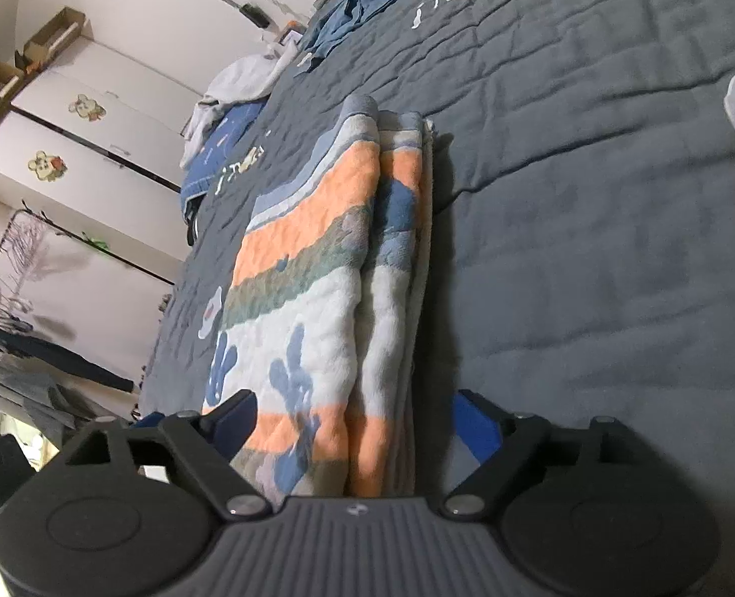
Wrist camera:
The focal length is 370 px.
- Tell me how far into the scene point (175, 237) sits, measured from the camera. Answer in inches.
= 74.3
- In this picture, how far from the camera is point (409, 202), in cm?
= 17.6
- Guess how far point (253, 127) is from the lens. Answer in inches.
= 30.5
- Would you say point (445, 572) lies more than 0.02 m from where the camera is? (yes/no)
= Yes.
